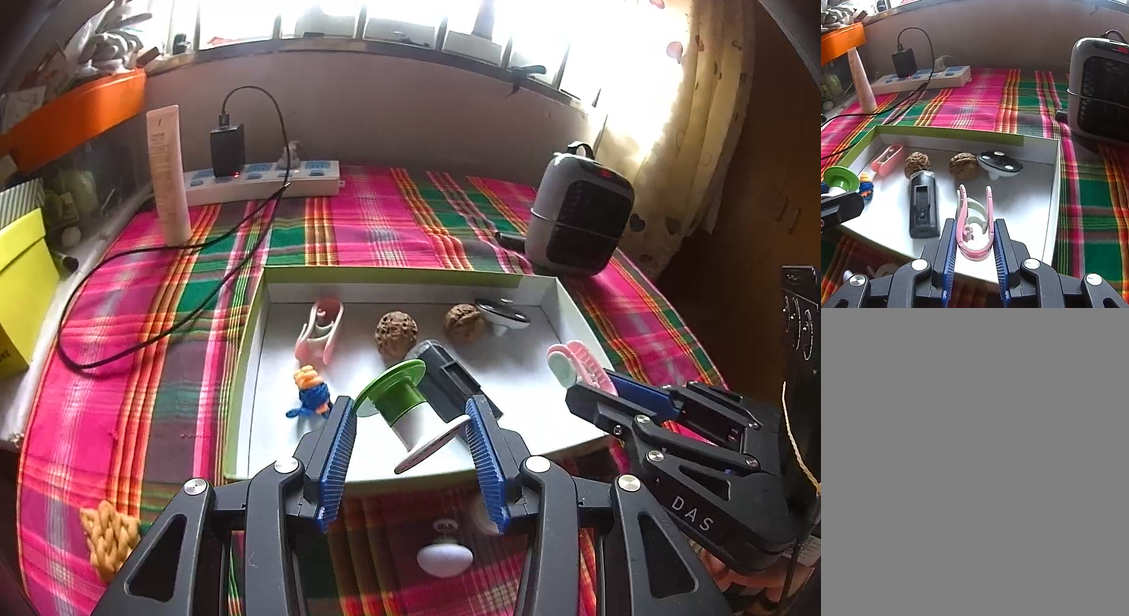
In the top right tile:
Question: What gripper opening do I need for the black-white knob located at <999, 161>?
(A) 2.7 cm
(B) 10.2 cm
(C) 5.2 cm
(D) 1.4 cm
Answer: A

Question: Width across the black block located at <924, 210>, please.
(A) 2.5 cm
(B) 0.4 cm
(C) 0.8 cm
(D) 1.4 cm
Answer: A

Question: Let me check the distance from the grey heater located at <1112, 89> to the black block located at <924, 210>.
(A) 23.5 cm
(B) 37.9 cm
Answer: A

